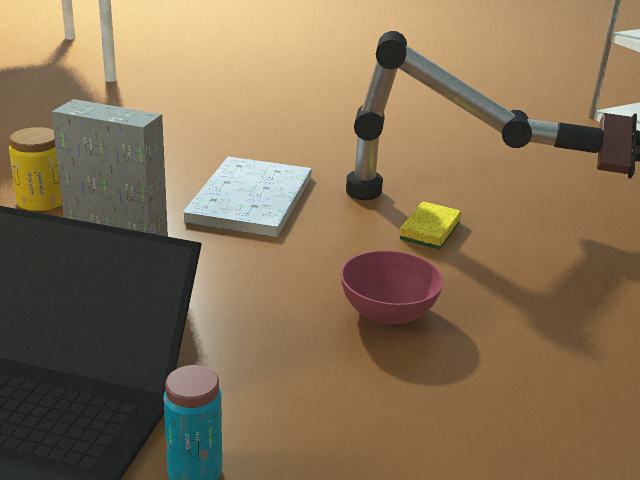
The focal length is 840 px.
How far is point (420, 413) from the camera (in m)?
1.054
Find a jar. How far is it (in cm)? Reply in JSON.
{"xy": [193, 424], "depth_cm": 87.4}
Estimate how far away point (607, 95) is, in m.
2.150
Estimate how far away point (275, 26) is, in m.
2.562
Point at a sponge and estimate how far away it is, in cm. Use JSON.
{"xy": [430, 225], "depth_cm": 143.9}
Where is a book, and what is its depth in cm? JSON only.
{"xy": [248, 196], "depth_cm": 151.1}
